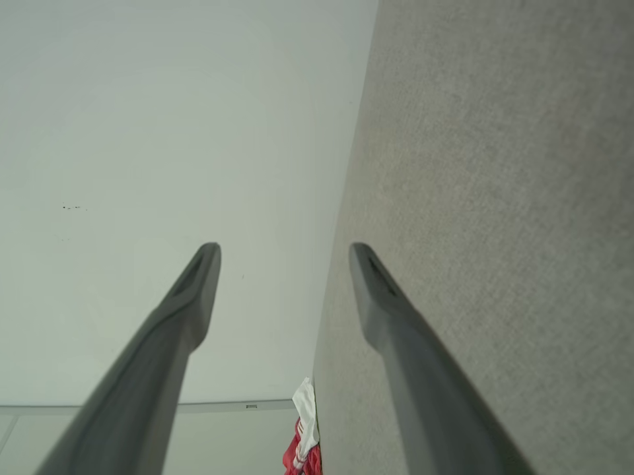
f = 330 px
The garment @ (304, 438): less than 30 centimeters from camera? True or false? false
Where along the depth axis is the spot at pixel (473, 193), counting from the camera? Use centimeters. 17.3
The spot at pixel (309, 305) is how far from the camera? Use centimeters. 85.6
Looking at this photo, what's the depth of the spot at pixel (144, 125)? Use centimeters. 52.9
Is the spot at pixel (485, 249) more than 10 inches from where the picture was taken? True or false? false
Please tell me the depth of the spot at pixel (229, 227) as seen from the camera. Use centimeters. 67.5
